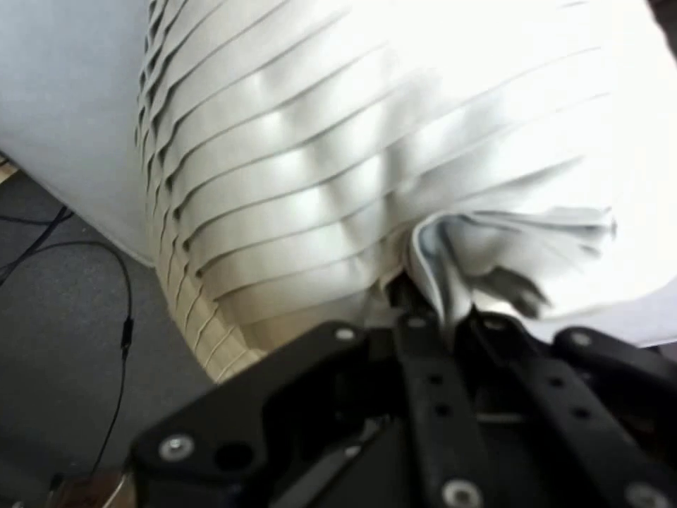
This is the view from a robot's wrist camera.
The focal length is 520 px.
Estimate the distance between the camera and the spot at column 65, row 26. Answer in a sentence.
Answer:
Seen from the camera, the spot at column 65, row 26 lies at a depth of 37.0 cm.
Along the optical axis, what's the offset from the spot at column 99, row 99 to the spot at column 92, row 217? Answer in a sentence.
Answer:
Along the optical axis, the spot at column 92, row 217 is offset behind the spot at column 99, row 99 by 10.6 cm.
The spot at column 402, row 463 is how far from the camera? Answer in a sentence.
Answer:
The spot at column 402, row 463 appears at a camera distance of 8.4 cm.
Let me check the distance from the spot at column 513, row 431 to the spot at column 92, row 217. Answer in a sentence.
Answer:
Between the spot at column 513, row 431 and the spot at column 92, row 217, the distance is 51.8 cm.
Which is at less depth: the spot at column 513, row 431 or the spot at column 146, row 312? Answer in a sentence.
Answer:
Between the spot at column 513, row 431 and the spot at column 146, row 312, the one that comes first in depth is the spot at column 513, row 431.
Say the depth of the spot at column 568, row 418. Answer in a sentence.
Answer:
The scene depth at the spot at column 568, row 418 is 8.8 cm.
